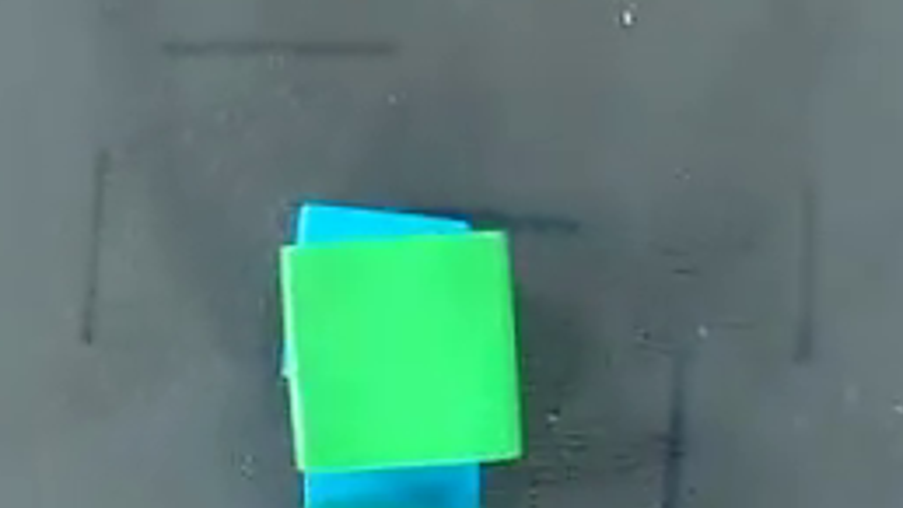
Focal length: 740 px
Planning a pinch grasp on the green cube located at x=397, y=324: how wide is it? Approximately 2.8 centimetres.
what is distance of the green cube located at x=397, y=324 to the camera Approximately 9.3 centimetres.
